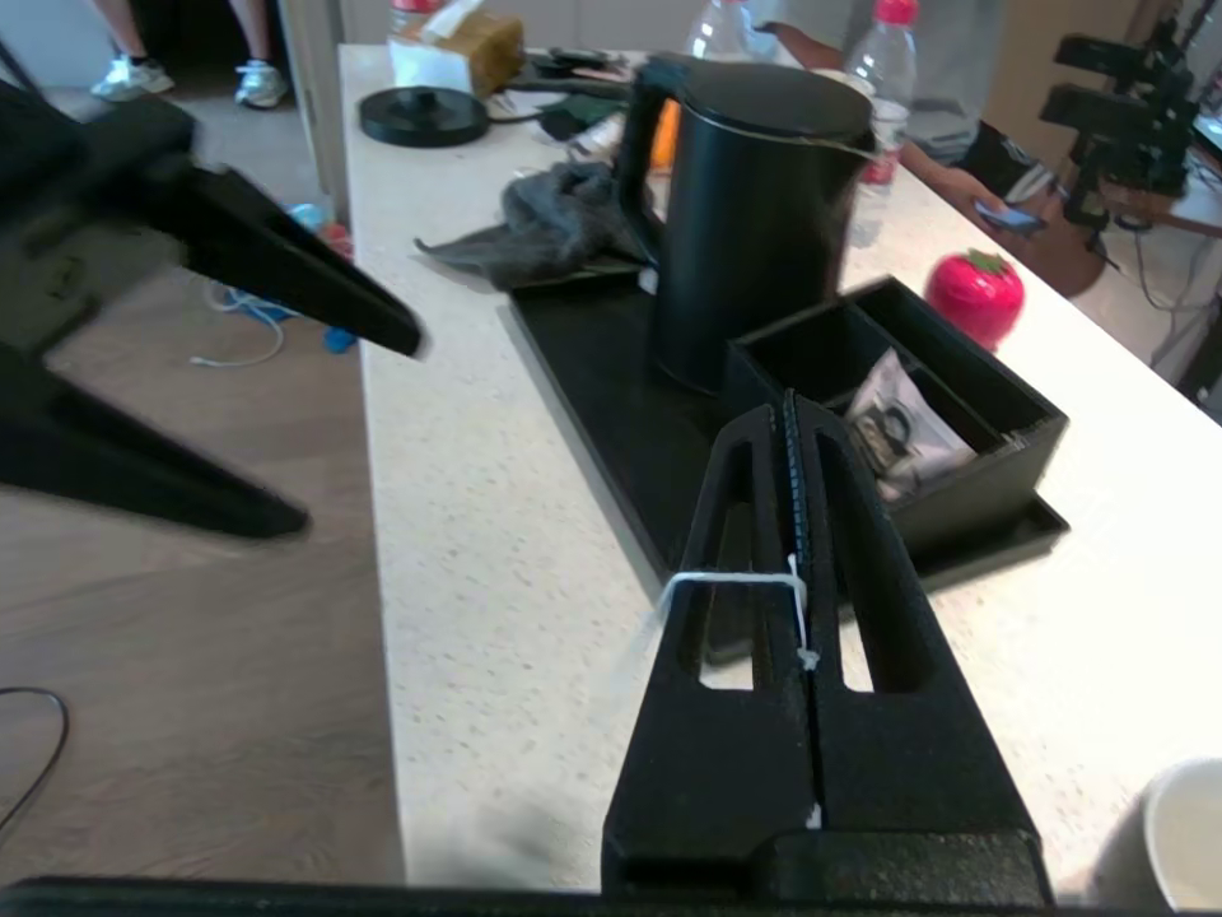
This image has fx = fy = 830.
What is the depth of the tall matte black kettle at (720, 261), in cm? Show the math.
Actual span ≈ 21.0 cm
Edges: (692, 386), (765, 65)
Apparent span = √((765 - 692)² + (386 - 65)²) = 329 px
Depth = focal length · actual span / apparent span = 830 · 21.0 / 329 = 53.0 cm
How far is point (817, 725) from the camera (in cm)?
7.7
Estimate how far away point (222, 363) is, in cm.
191.1
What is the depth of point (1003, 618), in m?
0.445
